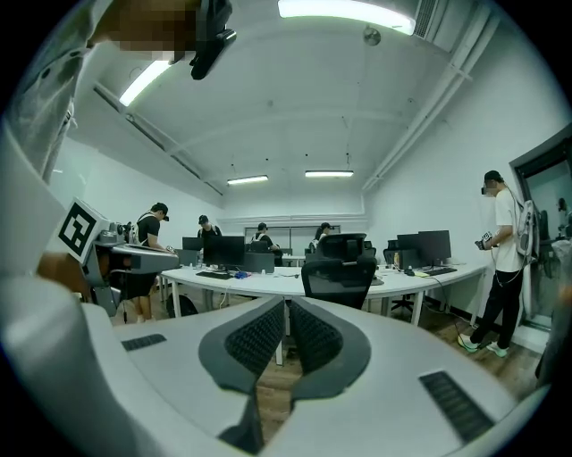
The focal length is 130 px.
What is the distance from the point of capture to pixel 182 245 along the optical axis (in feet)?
6.806

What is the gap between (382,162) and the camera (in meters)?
2.600

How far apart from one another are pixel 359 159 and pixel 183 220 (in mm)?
5381

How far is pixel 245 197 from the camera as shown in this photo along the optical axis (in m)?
5.010

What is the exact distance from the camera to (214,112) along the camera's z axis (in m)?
2.001

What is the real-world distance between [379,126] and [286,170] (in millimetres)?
2696

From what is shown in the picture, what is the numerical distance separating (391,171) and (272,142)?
3.089m

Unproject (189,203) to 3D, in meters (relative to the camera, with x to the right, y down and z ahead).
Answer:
(-3.024, -0.773, 3.633)

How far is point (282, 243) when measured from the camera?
16.372 feet

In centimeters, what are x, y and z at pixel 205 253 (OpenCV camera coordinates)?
(-107.6, 32.3, 161.8)

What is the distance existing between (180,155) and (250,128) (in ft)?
7.843

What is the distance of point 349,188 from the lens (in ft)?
14.165

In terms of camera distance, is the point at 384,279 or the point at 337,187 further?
the point at 337,187

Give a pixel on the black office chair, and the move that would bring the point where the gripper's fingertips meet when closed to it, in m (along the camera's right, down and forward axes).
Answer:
[338,269], offset (0.308, 0.182, 0.631)

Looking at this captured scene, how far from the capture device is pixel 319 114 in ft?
6.565

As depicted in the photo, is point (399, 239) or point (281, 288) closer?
point (281, 288)

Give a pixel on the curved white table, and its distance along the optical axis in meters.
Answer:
(267,283), 1.209 meters

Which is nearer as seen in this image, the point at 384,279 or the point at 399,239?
the point at 384,279

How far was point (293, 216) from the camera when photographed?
4486mm
